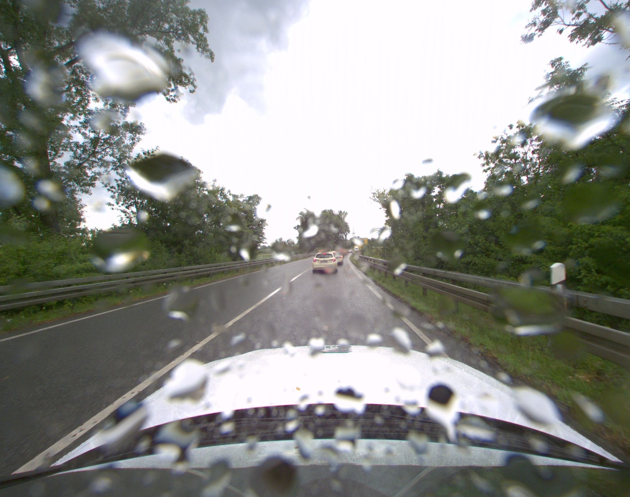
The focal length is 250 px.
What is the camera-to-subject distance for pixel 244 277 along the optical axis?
15.6 meters

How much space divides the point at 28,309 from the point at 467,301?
11478 millimetres

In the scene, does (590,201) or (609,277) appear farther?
(590,201)

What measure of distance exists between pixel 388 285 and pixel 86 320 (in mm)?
9153

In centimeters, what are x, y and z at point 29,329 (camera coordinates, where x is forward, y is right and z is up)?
(567, -601, -169)

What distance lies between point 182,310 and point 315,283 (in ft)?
20.2

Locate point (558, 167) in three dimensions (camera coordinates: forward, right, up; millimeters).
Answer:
(6863, 6944, 2270)

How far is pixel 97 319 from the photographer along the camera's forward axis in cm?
634

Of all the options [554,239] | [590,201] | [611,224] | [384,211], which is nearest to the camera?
[611,224]

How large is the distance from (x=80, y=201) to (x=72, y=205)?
4.73 m

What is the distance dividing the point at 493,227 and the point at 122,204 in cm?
2337

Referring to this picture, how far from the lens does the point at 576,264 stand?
13.5 feet

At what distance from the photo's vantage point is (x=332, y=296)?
8493 millimetres

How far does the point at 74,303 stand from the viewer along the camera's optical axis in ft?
28.2

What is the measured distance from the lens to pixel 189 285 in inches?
495

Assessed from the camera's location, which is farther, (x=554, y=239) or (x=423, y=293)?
(x=423, y=293)

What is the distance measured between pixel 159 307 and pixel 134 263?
20.8ft

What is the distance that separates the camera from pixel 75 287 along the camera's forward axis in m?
8.85

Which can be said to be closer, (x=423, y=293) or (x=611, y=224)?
(x=611, y=224)

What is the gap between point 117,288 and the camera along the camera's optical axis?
864cm

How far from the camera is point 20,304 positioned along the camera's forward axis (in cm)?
607

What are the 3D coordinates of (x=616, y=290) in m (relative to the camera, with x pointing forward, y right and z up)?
(3.42, 4.34, -0.59)

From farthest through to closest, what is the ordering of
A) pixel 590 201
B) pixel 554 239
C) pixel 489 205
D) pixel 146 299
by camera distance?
1. pixel 146 299
2. pixel 489 205
3. pixel 590 201
4. pixel 554 239
